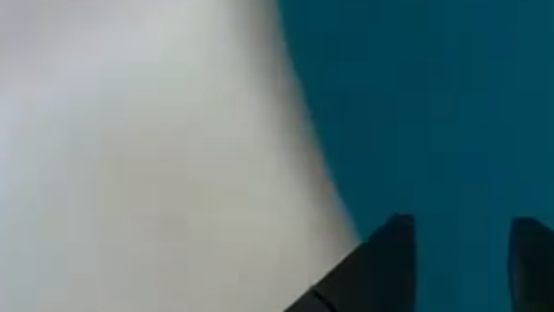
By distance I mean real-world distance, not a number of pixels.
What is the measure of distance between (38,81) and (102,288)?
1.64 inches

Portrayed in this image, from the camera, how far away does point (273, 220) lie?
135 millimetres

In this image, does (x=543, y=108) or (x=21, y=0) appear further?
(x=543, y=108)

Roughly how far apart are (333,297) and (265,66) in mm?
73

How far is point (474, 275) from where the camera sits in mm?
142

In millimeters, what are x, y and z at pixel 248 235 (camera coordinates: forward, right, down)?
(134, -5, 17)

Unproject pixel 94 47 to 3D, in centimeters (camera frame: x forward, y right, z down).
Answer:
(12.9, -3.5, -2.1)

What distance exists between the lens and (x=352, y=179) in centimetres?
13.8

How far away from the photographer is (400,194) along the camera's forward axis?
0.458 feet

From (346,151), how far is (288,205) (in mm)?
18

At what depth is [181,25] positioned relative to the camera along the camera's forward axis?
0.132 metres

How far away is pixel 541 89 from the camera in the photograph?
147mm

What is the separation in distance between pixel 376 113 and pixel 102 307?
69 millimetres

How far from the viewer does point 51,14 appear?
0.127m

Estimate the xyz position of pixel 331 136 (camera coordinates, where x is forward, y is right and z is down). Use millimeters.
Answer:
(138, 13, -4)

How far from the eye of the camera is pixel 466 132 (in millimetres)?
143

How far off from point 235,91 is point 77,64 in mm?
31

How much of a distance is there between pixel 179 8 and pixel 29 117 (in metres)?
0.036

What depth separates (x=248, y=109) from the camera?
5.31 inches
